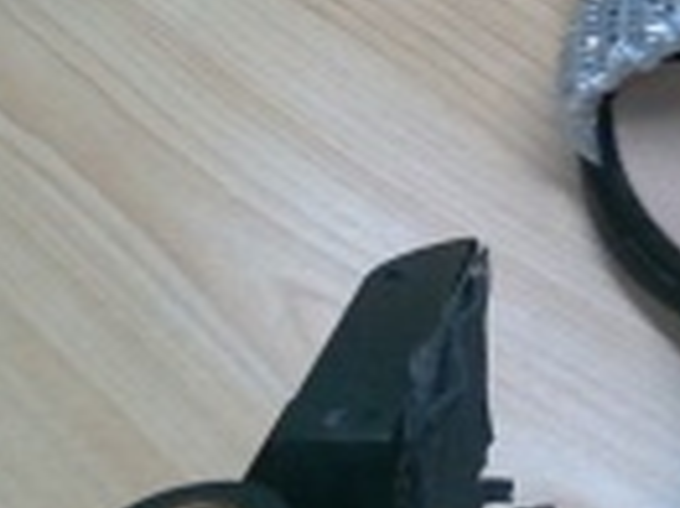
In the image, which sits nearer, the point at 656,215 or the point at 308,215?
the point at 656,215

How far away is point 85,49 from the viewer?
293 millimetres

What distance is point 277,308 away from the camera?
24.0cm

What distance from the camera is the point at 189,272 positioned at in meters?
0.250

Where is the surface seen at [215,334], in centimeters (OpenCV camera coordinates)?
(-2.4, 1.6, 24.0)

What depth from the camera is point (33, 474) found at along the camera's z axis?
0.232 metres

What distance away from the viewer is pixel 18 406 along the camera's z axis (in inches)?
9.50

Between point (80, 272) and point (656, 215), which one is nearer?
point (656, 215)

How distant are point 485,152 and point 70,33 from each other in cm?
11.1

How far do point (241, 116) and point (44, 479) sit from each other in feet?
0.295

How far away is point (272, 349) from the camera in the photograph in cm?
23.4

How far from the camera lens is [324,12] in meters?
0.283

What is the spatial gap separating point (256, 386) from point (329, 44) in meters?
0.090

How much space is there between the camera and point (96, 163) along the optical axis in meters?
0.272

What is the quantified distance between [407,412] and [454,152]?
178mm

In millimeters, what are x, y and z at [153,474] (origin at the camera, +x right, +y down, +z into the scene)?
(-33, 41, 225)

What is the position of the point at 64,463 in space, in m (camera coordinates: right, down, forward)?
(-0.050, 0.040, 0.232)

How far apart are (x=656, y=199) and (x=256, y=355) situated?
0.085 metres

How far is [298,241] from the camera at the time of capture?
248 mm

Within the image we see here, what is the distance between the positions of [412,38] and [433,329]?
193 mm
